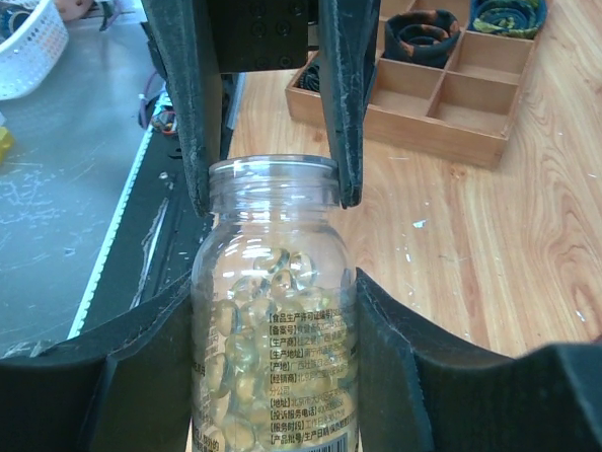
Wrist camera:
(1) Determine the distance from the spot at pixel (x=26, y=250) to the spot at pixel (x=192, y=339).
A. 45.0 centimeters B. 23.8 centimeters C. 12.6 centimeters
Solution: A
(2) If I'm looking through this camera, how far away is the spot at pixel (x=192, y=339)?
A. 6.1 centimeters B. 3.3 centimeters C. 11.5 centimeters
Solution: C
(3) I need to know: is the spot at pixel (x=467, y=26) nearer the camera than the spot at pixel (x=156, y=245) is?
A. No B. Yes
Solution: A
